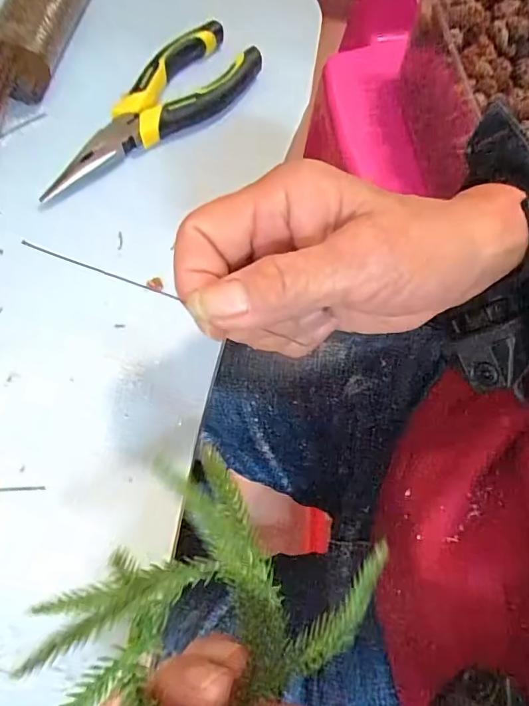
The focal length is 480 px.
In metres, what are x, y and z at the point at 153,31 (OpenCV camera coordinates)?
(-0.093, -0.267, 0.398)

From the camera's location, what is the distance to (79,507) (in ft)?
0.72

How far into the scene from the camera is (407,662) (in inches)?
8.75

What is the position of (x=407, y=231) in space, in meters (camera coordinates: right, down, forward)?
(0.048, -0.041, 0.161)

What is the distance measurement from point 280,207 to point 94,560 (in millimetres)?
171

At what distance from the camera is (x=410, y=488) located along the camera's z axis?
0.896 feet

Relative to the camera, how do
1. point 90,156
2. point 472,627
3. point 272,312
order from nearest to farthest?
point 272,312 → point 472,627 → point 90,156

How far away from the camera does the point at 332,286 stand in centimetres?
15.7

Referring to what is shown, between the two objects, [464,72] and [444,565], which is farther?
[464,72]

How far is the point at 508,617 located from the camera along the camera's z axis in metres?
0.21

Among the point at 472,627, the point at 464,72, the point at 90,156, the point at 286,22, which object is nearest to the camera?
the point at 472,627

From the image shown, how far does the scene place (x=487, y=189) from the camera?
20.1 centimetres

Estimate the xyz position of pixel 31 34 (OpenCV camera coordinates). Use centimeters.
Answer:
(-13.9, -19.1, 28.6)

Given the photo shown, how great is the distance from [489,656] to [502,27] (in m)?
0.69

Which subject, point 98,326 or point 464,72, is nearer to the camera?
point 98,326

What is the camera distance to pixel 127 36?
1.287 ft

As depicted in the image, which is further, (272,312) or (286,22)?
(286,22)

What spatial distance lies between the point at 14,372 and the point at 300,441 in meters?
0.24

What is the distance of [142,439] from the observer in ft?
0.76

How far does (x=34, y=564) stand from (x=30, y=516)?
21 millimetres

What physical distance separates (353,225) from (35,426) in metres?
0.18

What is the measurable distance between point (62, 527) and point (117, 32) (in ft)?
1.24

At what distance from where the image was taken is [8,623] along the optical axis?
20.3 cm
